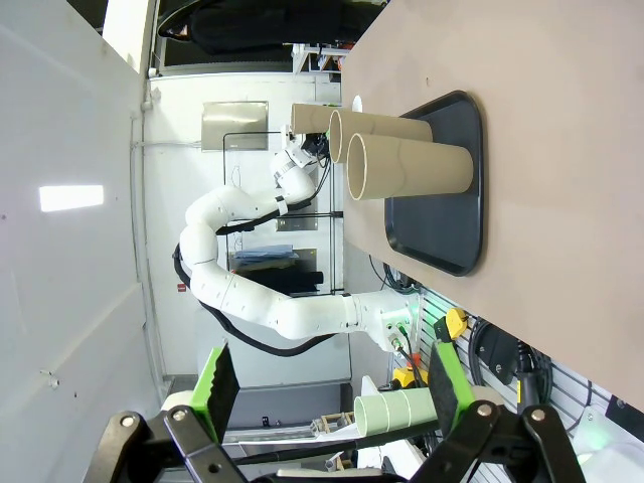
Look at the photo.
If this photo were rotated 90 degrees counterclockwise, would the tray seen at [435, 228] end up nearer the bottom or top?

top

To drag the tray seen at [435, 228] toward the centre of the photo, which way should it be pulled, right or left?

left

